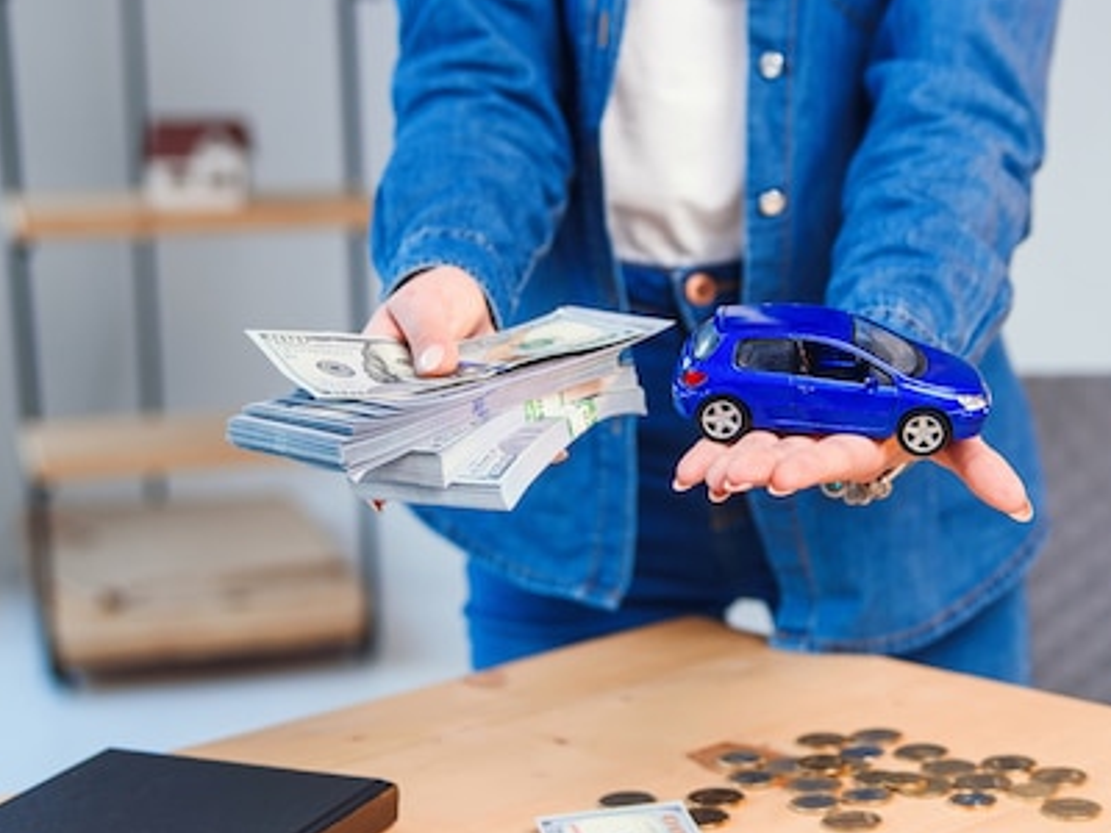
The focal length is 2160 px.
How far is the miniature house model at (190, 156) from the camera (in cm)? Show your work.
Edge pixels: (143, 169), (252, 168)
Physical size ~ 18.7 cm
Apparent size = sqrt((252 - 143)**2 + (169 - 168)**2) = 109 px
Depth = focal length * physical size / apparent size = 2160 * 18.7 / 109 = 370.6 cm
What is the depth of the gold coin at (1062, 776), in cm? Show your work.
Edge pixels: (1031, 777), (1087, 775)
Physical size ~ 3.1 cm
Apparent size = sqrt((1087 - 1031)**2 + (777 - 775)**2) = 56 px
Depth = focal length * physical size / apparent size = 2160 * 3.1 / 56 = 119.6 cm
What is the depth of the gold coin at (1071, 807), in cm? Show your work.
Edge pixels: (1040, 808), (1102, 808)
Physical size ~ 3.2 cm
Apparent size = 1102 - 1040 = 62 px
Depth = focal length * physical size / apparent size = 2160 * 3.2 / 62 = 111.5 cm
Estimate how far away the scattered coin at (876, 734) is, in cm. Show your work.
Edge pixels: (850, 735), (903, 735)
Physical size ~ 3.1 cm
Apparent size = 903 - 850 = 53 px
Depth = focal length * physical size / apparent size = 2160 * 3.1 / 53 = 126.3 cm
